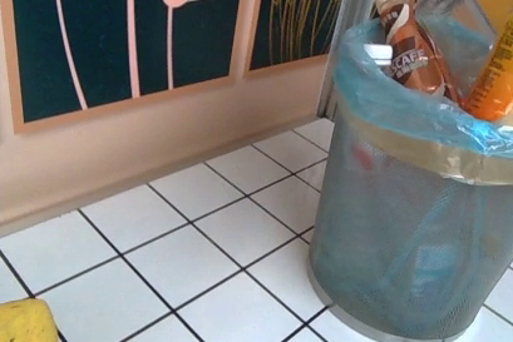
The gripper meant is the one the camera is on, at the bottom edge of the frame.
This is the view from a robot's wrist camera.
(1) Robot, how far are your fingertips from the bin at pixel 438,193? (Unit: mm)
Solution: About 346 mm.
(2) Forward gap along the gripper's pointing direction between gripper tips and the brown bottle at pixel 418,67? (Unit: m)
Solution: Close to 0.406 m.
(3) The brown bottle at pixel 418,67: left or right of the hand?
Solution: The answer is right.
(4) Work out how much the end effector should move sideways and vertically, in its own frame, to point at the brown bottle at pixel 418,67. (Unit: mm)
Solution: It's 121 mm right and 76 mm down.
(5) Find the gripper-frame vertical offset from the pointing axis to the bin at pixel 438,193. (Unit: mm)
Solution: The gripper should go 150 mm down.
